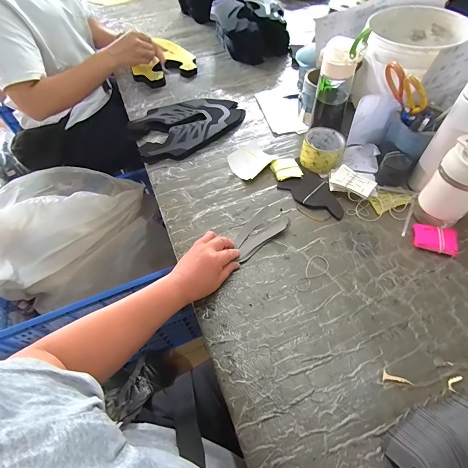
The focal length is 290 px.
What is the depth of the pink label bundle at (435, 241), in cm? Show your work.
Opposite edges: (414, 236), (458, 243)
True size: about 8.2 cm
Apparent size = sqrt((458 - 414)^2 + (243 - 236)^2) = 45 px
Distance from the camera = focal length * true size / apparent size = 290 * 8.2 / 45 = 52.8 cm
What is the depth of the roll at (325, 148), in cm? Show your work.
Opposite edges: (321, 127), (321, 175)
True size: about 10.9 cm
Apparent size = 175 - 127 = 48 px
Distance from the camera = focal length * true size / apparent size = 290 * 10.9 / 48 = 65.9 cm
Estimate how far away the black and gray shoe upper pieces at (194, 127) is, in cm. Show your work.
Opposite edges: (134, 136), (243, 109)
True size: about 29.8 cm
Apparent size = sqrt((243 - 134)^2 + (136 - 109)^2) = 112 px
Distance from the camera = focal length * true size / apparent size = 290 * 29.8 / 112 = 77.2 cm
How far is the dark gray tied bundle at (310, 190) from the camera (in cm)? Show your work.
Opposite edges: (278, 182), (343, 215)
True size: about 15.6 cm
Apparent size = sqrt((343 - 278)^2 + (215 - 182)^2) = 73 px
Distance from the camera = focal length * true size / apparent size = 290 * 15.6 / 73 = 62.0 cm
